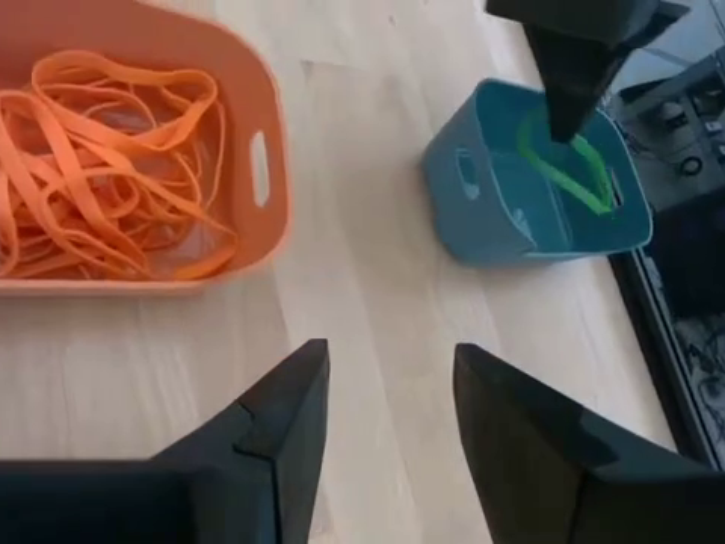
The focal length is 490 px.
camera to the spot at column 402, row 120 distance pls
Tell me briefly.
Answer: The spot at column 402, row 120 sits 12.7 in from the camera.
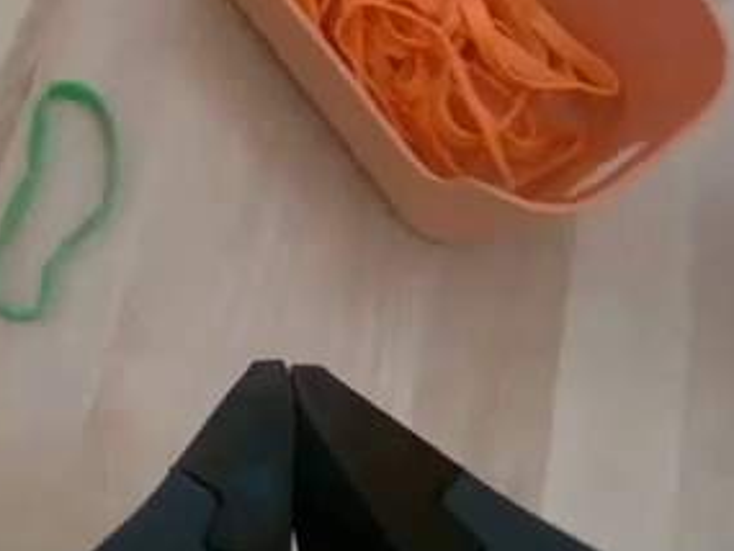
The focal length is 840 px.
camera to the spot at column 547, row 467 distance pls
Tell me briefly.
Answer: The spot at column 547, row 467 sits 10.8 in from the camera.
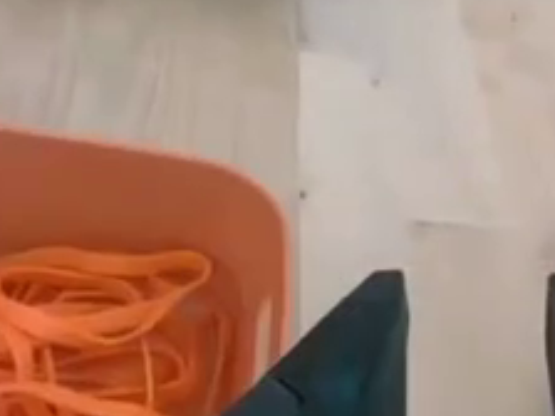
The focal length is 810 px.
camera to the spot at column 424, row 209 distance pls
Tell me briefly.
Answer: The spot at column 424, row 209 sits 13.2 in from the camera.
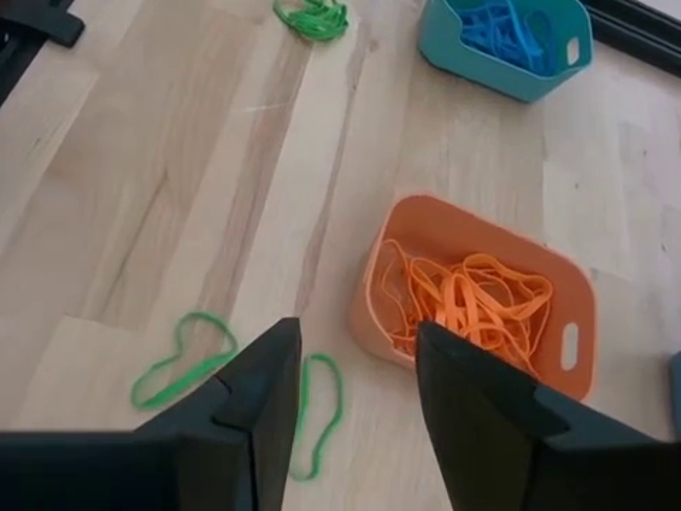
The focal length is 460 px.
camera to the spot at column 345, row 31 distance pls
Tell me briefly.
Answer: The spot at column 345, row 31 sits 16.5 in from the camera.
